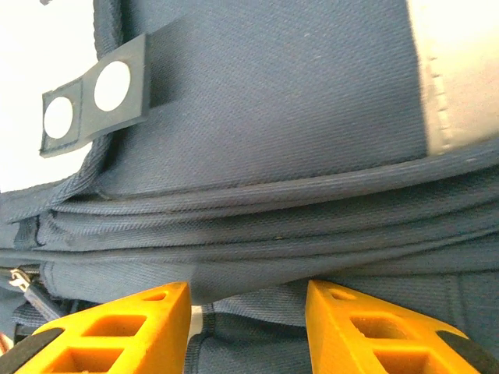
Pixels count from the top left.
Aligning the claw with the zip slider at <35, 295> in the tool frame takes 10.1 cm left and 3.4 cm down.
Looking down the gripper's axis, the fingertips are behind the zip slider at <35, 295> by 3.4 cm.
